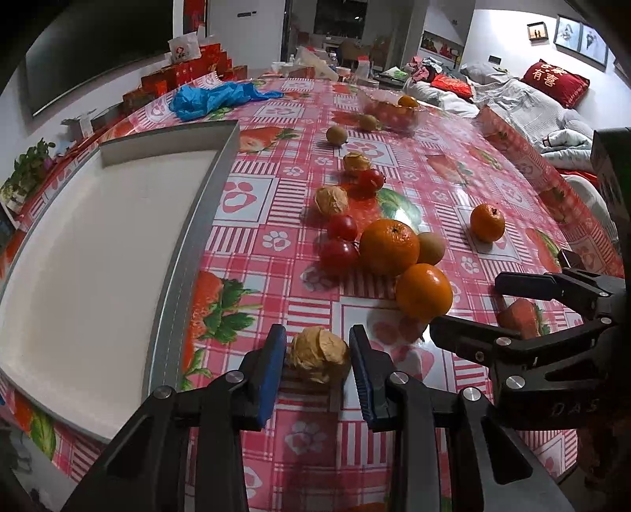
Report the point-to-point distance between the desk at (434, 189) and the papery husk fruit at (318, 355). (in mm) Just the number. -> 226
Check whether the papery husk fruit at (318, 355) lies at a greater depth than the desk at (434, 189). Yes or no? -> No
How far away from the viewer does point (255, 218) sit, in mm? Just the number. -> 179
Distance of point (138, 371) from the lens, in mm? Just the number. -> 101
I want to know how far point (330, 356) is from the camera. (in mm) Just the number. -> 100
